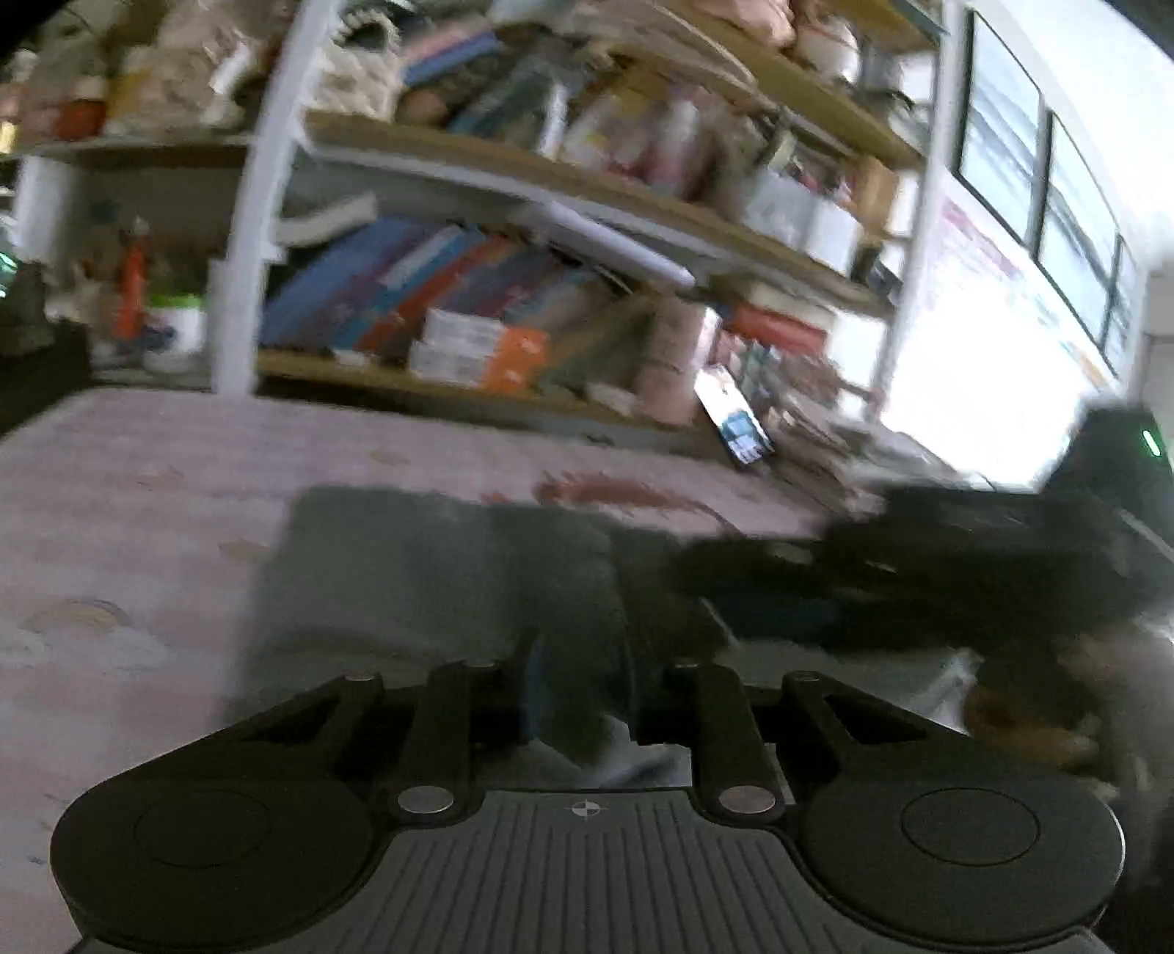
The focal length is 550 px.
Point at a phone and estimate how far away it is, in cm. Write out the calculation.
Location: (715, 389)
Edge pixels: (703, 367), (757, 460)
Span in pixels = sqrt((757 - 703)**2 + (460 - 367)**2) = 108 px
Physical span ~ 16.4 cm
Distance = focal length * physical span / span in pixels = 550 * 16.4 / 108 = 83.5 cm
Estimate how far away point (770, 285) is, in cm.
77.9
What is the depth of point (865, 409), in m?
0.866
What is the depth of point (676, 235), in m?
0.695
